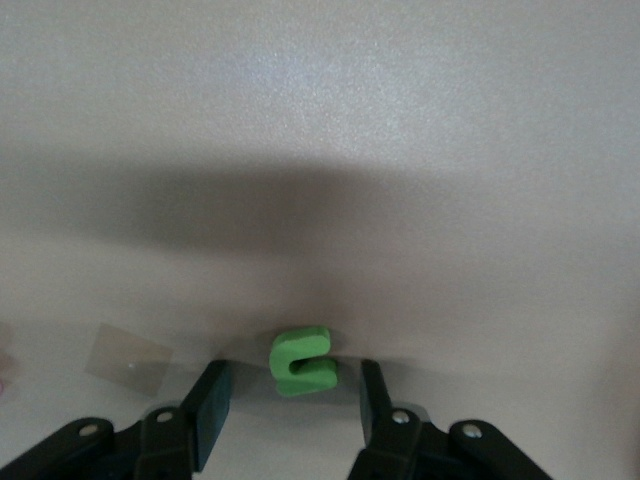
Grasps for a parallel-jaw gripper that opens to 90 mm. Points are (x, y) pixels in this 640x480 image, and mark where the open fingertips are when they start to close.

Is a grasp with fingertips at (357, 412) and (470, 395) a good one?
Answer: No

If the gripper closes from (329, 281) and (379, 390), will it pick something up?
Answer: No

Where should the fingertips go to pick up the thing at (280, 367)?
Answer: [[245, 369], [361, 347]]

